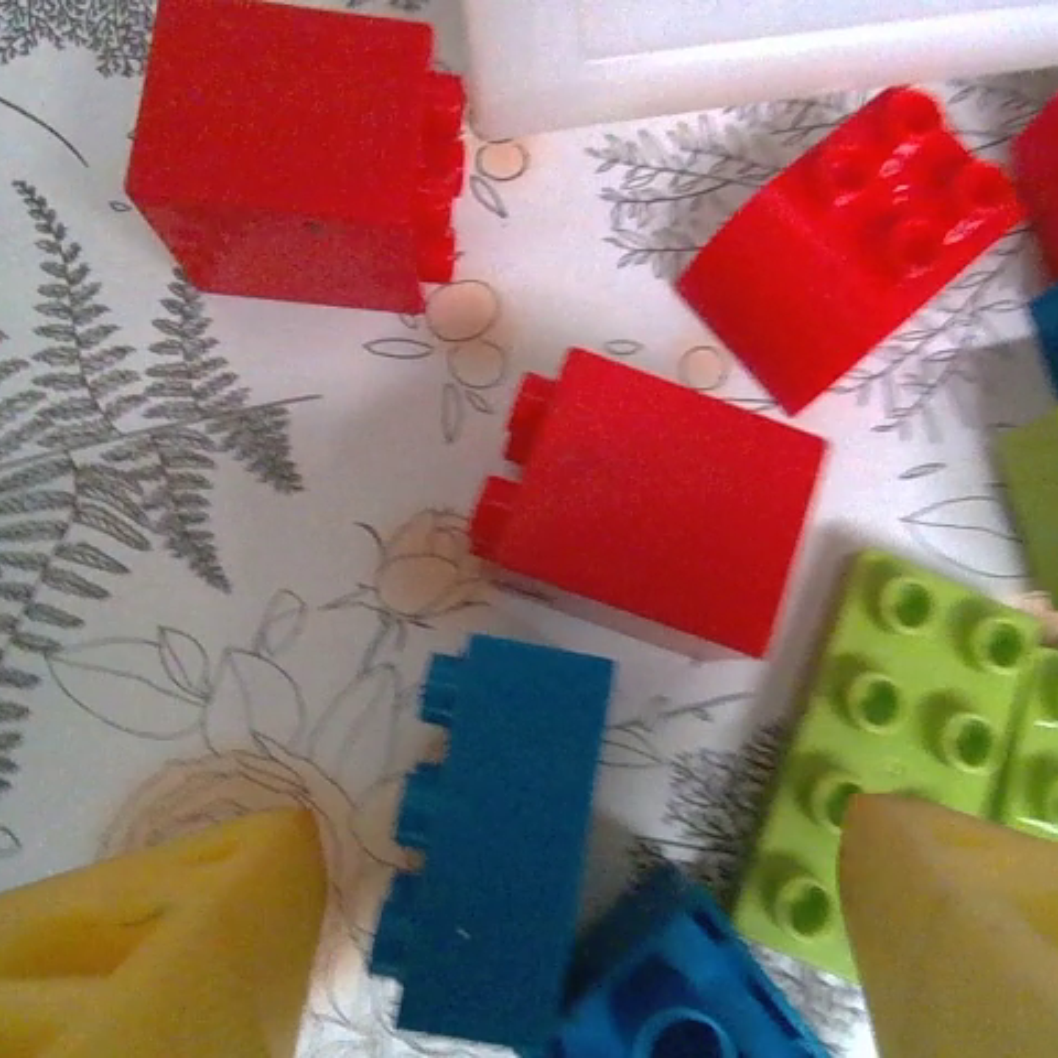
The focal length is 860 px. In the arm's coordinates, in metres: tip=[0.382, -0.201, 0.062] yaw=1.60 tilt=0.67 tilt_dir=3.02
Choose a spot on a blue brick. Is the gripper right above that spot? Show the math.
Blue brick: pixel (668, 986)
Going straight down, the gripper lands at: (569, 830)
Offset right in the image ≈ 0.015 m
Offset up in the image ≈ -0.023 m
Image right, in the arm's axes = (cos(yaw), sin(yaw)) = (cos(1.60), sin(1.60)) = (-0.029, 1.000)
Image up, in the arm's axes = (-sin(yaw), cos(yaw)) = (-1.000, -0.029)
Move = offset right × image right + offset up × image up = 0.015 × (-0.029, 1.000) + (-0.023) × (-1.000, -0.029) = (0.023, 0.016) m
Goal = tip + move = (0.382, -0.201) + (0.023, 0.016) = (0.405, -0.185) m
Length of the move = √(0.023² + 0.016²) = 0.028 m
Lined up (within 0.02 m)? 0.028 ≥ 0.02, so no
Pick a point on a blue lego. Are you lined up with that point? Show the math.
Blue lego: pixel (477, 931)
Going straight down, the gripper lands at: (569, 830)
Offset right in the image ≈ -0.011 m
Offset up in the image ≈ -0.012 m
Image right, in the arm's axes = (cos(yaw), sin(yaw)) = (cos(1.60), sin(1.60)) = (-0.029, 1.000)
Image up, in the arm's axes = (-sin(yaw), cos(yaw)) = (-1.000, -0.029)
Move = offset right × image right + offset up × image up = -0.011 × (-0.029, 1.000) + (-0.012) × (-1.000, -0.029) = (0.012, -0.011) m
Goal = tip + move = (0.382, -0.201) + (0.012, -0.011) = (0.394, -0.212) m
Length of the move = √(0.012² + (-0.011)²) = 0.016 m
Lined up (within 0.02 m)? 0.016 < 0.02, so yes
